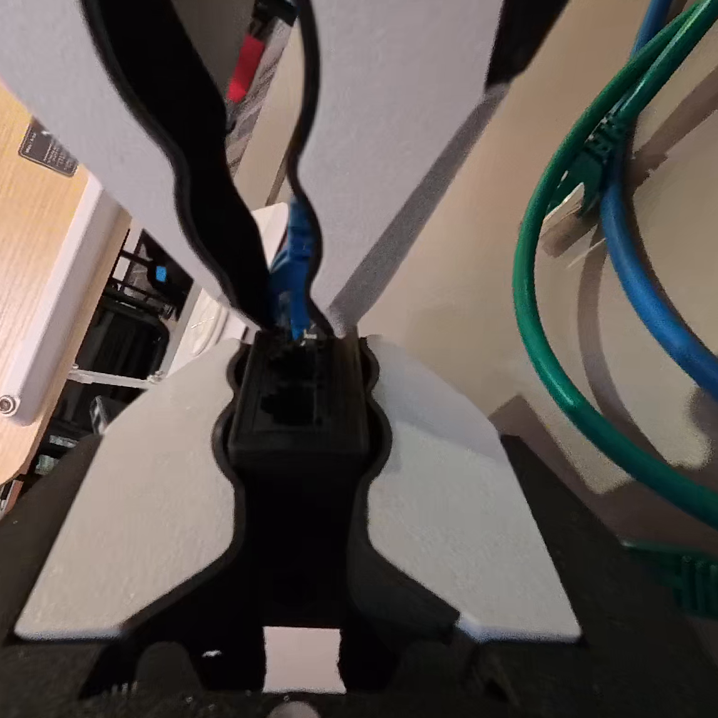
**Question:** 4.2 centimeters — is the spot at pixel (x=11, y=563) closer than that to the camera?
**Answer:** No

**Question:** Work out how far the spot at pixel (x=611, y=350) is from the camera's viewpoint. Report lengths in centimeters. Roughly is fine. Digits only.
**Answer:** 15

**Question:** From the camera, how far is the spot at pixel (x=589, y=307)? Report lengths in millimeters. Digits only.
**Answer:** 161

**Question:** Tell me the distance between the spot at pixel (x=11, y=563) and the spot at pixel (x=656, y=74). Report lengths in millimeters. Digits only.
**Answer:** 194

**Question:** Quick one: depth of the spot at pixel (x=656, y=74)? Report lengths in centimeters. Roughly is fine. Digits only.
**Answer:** 16

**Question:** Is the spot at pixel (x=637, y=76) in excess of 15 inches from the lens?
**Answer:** No

